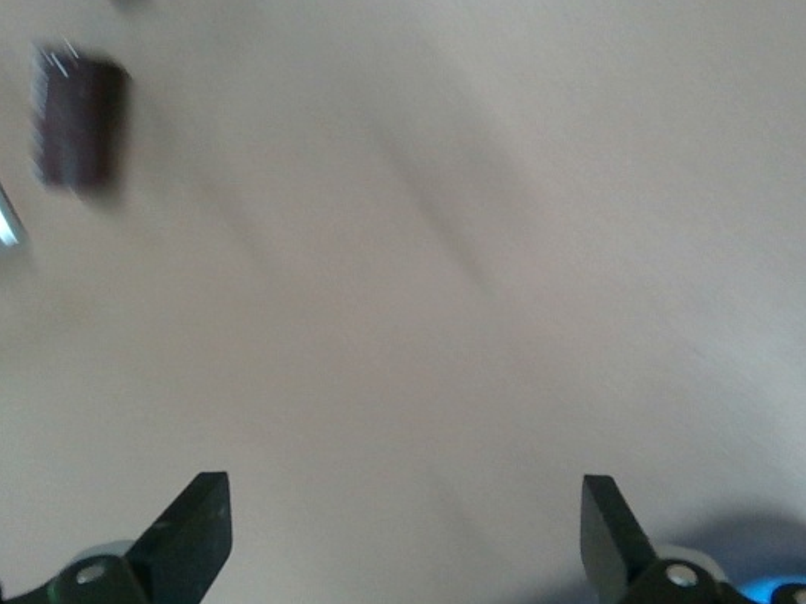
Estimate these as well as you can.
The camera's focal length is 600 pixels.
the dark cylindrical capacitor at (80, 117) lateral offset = 0.15 m to the left
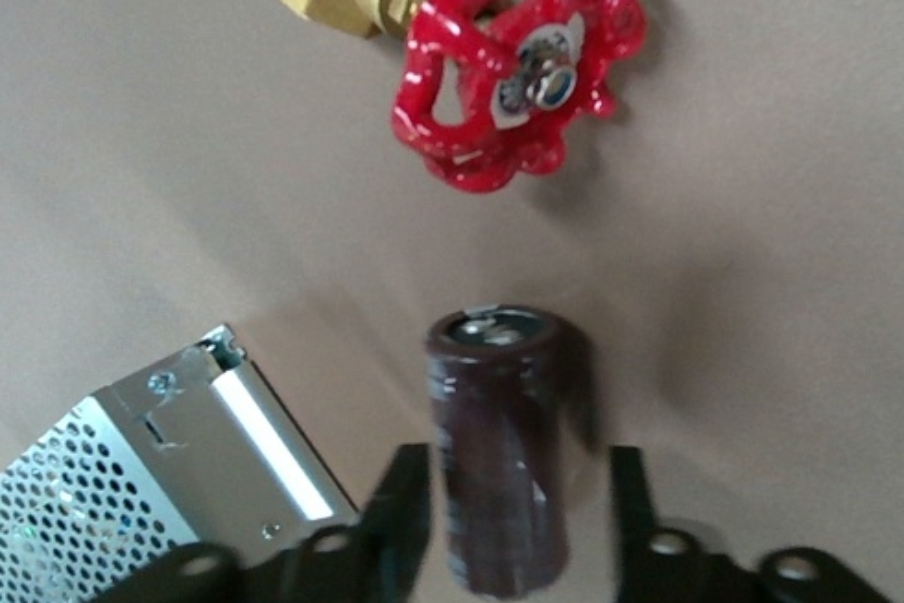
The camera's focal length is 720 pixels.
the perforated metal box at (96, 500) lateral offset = 0.11 m to the left
